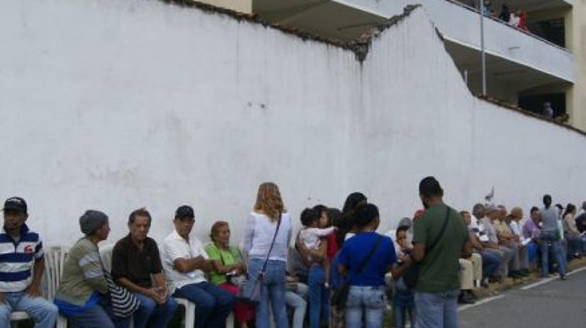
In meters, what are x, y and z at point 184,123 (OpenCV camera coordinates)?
(-1.32, -0.50, 8.74)

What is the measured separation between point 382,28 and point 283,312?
637 centimetres

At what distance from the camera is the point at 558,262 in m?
14.5

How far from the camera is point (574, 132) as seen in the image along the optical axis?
21162 millimetres

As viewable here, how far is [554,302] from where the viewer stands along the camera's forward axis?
11.4 meters

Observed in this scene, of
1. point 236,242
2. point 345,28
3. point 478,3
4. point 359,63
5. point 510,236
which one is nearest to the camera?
point 236,242

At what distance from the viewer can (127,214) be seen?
318 inches

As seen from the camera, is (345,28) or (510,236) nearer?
(510,236)

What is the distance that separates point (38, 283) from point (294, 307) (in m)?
2.73

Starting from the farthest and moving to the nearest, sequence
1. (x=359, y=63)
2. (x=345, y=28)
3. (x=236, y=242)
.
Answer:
(x=345, y=28) → (x=359, y=63) → (x=236, y=242)

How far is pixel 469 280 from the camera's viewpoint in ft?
36.9

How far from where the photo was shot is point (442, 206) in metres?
6.48

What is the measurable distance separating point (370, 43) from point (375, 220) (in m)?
5.60

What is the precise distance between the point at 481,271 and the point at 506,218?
2.43 meters

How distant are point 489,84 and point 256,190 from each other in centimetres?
1838

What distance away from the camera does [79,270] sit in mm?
6513

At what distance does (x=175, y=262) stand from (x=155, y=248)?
0.51 meters

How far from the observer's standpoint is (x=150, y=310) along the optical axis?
698 cm

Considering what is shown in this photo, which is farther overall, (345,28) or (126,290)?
(345,28)

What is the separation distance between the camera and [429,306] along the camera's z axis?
6.21 metres

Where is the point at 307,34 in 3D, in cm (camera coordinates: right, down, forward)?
(22, -193, 1055)

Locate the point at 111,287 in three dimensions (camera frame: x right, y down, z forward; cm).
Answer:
(-171, 116, 673)

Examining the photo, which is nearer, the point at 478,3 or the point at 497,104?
the point at 497,104
